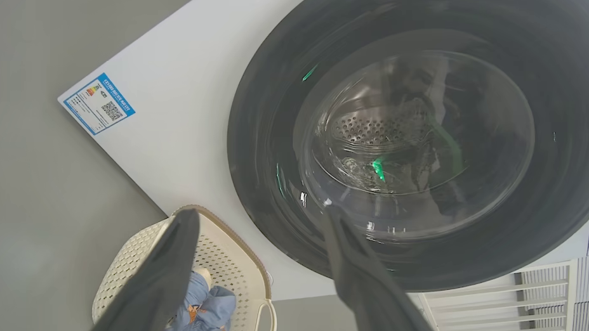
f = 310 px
Input: Judging by depth only, is the surface at x=296, y=325 nearer to the viewer than the surface at x=237, y=177?
Options: No | Yes
Output: No
Input: Is the separation between the surface at x=389, y=109 and the camera under 30cm?
Options: Yes | No
Output: No
Input: How far does the surface at x=373, y=106 lie from the point of view of this shot?
Options: 21cm | 44cm
Output: 44cm
Input: distance the surface at x=389, y=109 and the surface at x=496, y=64
Options: 8cm | 13cm
Output: 13cm
Input: The surface at x=54, y=67 and the surface at x=542, y=64: which is further from the camera?
Options: the surface at x=54, y=67 | the surface at x=542, y=64
Output: the surface at x=54, y=67
Input: I'd like the distance from the camera to the surface at x=496, y=64.
Options: 8cm | 36cm | 17cm | 76cm
Output: 36cm
Input: In the actual world, the surface at x=237, y=177 is how far from the surface at x=542, y=64?
Options: 134cm | 38cm | 71cm
Output: 38cm
